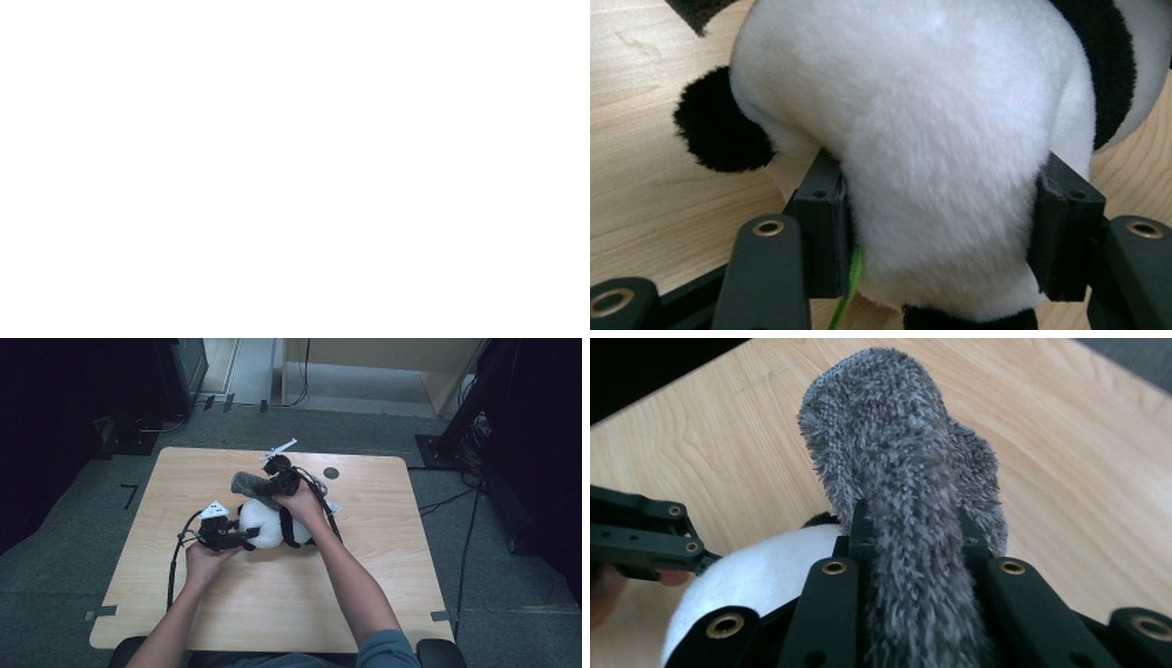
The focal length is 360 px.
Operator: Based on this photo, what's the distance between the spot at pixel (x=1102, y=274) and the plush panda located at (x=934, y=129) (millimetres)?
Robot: 42 millimetres
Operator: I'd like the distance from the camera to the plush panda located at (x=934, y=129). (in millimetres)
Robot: 72 millimetres
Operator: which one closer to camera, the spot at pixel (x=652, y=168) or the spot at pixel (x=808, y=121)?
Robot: the spot at pixel (x=808, y=121)
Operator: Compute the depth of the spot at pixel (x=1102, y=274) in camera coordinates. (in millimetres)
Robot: 66 millimetres
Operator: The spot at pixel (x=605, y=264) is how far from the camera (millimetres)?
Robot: 130 millimetres
